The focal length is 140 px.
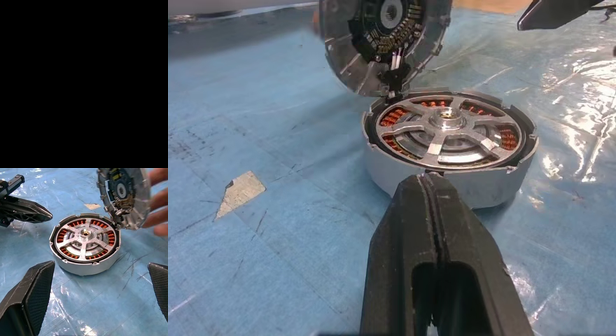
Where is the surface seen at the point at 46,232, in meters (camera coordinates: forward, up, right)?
(0.240, 0.034, -0.065)

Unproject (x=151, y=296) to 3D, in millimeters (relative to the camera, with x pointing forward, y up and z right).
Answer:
(158, -51, 77)

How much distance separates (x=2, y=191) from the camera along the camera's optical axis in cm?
17.9

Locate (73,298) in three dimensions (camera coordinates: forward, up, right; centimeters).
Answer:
(16.2, -5.5, -1.2)

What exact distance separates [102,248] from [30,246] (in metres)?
0.117

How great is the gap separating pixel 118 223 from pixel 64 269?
0.305ft

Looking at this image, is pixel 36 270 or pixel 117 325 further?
pixel 117 325

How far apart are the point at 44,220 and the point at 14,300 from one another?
0.534 feet

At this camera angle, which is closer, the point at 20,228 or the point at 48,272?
the point at 48,272

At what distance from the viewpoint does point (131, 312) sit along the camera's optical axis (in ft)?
0.488

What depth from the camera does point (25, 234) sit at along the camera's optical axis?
0.239 m

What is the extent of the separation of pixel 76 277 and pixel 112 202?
0.108 metres

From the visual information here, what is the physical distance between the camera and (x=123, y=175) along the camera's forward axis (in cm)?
13.6

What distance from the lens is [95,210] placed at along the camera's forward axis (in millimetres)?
272

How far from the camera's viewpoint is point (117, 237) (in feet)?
0.594

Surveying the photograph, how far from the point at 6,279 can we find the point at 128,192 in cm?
18.6

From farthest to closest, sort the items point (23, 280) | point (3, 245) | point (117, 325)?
point (3, 245), point (117, 325), point (23, 280)

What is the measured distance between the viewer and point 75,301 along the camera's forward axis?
0.160 m

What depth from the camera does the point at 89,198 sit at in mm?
303

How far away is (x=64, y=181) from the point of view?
36.6cm

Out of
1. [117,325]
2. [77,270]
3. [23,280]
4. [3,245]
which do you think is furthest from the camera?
[3,245]

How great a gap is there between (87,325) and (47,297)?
80mm
